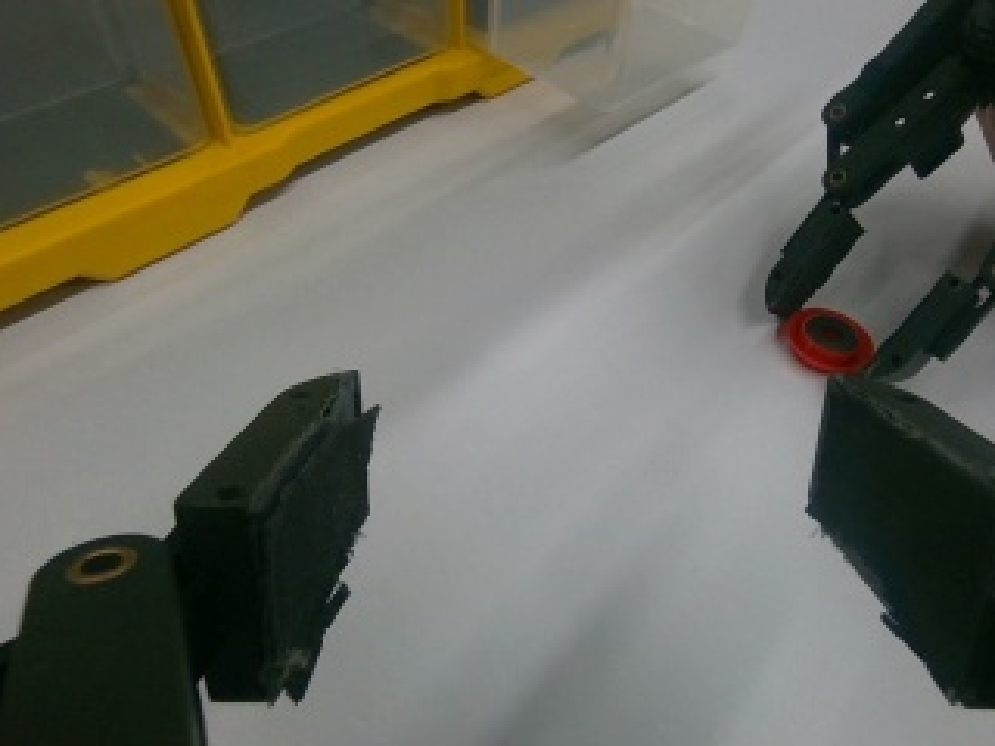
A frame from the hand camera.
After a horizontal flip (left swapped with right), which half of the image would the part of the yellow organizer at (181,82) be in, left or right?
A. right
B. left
A. right
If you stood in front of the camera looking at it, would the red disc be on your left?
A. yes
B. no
A. yes
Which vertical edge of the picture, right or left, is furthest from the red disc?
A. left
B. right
A. left
